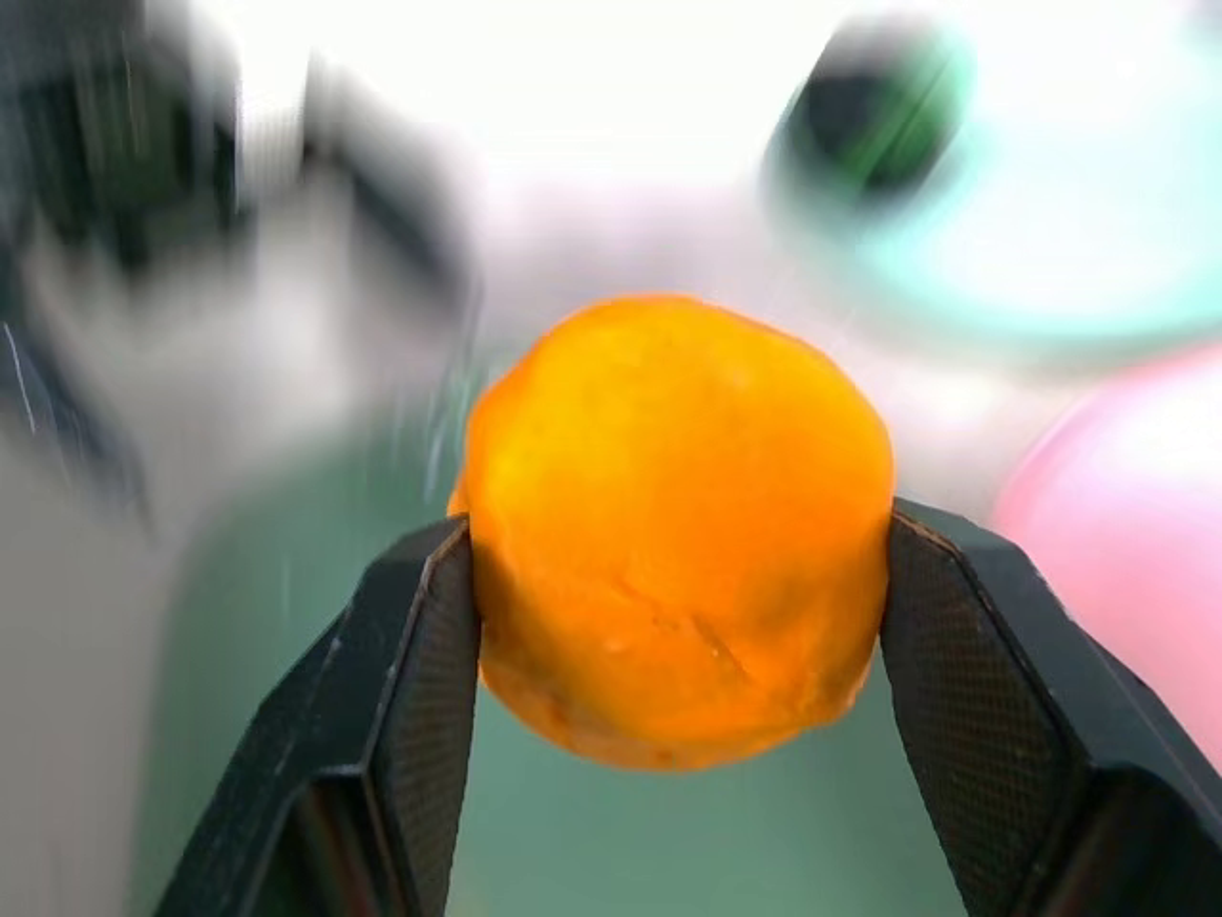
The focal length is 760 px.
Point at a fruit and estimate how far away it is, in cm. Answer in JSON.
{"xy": [676, 486], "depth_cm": 8.4}
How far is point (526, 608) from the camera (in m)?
0.09
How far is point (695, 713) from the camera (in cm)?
8.3
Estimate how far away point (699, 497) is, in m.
0.08
